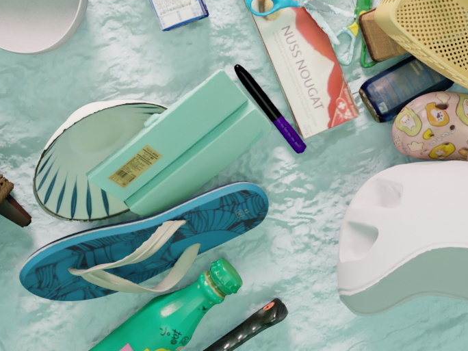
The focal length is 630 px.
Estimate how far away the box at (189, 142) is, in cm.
70.8
